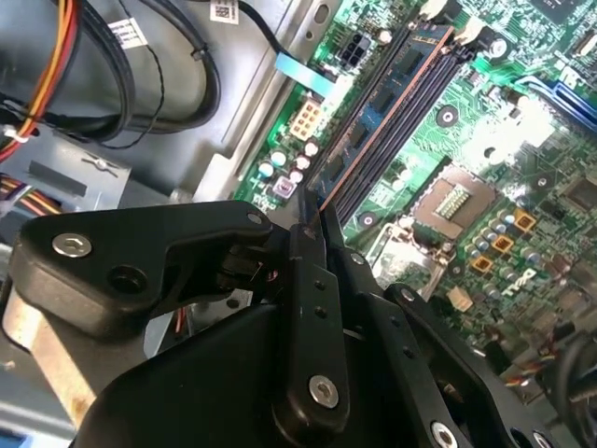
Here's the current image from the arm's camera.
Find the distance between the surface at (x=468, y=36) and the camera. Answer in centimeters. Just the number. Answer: 16.9
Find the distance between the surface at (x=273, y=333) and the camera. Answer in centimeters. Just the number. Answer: 8.1
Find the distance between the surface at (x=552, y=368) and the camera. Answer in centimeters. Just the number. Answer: 22.2
